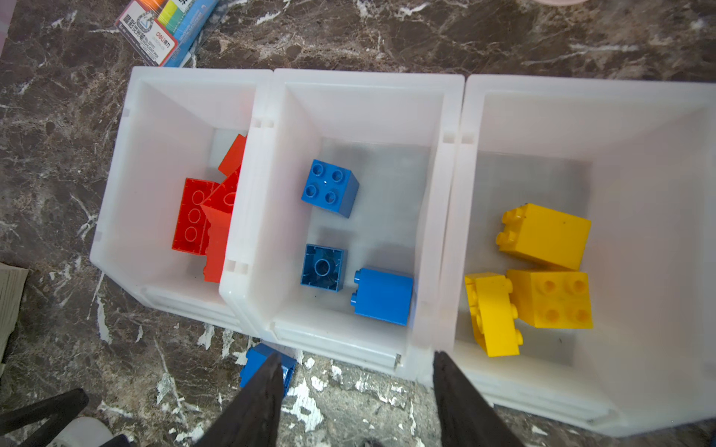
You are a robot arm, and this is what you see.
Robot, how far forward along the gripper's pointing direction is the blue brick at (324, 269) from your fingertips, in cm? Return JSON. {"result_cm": 10.8}
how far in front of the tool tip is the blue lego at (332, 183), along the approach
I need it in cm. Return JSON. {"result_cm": 12.1}
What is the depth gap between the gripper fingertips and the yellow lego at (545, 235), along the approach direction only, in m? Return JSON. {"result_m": 0.081}
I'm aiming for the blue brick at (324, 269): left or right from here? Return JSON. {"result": "left"}
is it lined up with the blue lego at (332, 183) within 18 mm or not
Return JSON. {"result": false}
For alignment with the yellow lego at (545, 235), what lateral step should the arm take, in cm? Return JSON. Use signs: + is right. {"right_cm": 12.6}
